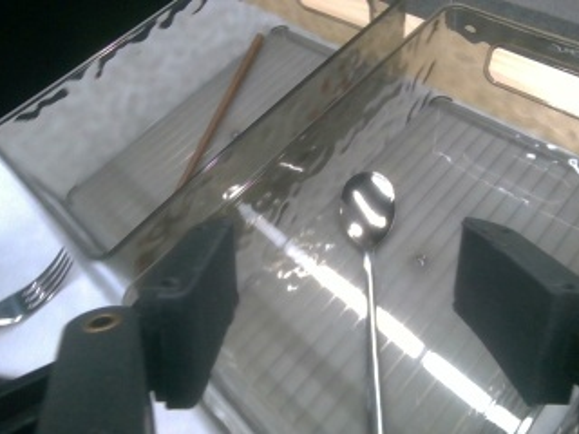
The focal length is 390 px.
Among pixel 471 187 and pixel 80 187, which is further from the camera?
pixel 80 187

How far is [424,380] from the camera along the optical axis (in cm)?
20.4

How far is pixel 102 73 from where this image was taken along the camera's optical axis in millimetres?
296

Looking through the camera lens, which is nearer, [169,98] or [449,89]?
[449,89]

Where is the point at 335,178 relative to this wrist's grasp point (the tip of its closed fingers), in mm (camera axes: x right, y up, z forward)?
(17, 33, 153)

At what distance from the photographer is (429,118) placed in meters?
0.294

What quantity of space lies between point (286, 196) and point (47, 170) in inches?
7.71

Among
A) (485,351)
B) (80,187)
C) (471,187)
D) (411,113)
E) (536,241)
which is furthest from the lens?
(80,187)

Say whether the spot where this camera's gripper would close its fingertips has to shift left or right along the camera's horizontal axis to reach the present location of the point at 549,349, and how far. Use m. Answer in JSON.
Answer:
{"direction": "right", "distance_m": 0.034}

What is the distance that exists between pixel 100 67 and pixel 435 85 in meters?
0.250

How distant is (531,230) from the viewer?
9.25 inches

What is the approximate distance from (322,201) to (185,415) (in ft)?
0.503

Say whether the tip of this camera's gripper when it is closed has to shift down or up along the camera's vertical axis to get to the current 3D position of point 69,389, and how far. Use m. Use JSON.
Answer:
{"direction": "down", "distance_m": 0.016}

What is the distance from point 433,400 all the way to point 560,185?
0.162 metres

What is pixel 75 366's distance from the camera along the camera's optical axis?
2.30 inches

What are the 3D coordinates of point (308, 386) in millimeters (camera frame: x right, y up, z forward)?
(11, -93, 215)

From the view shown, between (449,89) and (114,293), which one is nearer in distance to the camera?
(114,293)

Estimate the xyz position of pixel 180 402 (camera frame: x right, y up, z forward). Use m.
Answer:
(-0.020, -0.035, 0.074)

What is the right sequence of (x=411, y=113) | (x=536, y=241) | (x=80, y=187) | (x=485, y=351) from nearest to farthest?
(x=485, y=351)
(x=536, y=241)
(x=411, y=113)
(x=80, y=187)

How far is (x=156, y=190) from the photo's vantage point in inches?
12.24

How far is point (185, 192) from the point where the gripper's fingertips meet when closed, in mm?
120

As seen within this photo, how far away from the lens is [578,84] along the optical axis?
22.0 cm

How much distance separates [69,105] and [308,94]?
179 mm

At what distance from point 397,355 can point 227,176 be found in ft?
0.450

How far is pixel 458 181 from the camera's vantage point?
0.262 metres

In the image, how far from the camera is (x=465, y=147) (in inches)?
10.82

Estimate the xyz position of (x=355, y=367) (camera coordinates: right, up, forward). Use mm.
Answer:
(37, -83, 215)
